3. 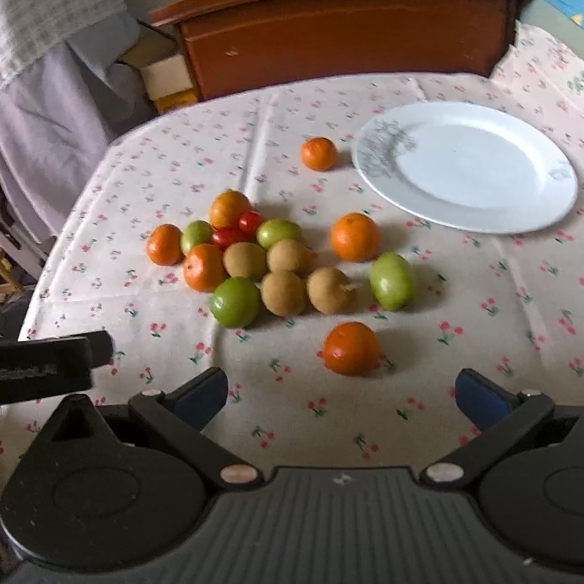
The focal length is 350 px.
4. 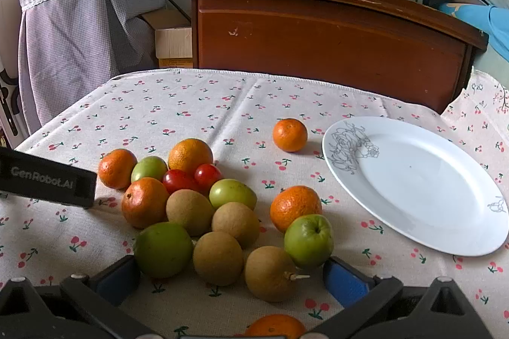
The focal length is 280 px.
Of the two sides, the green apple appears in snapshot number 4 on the left.
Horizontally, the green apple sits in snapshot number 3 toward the right.
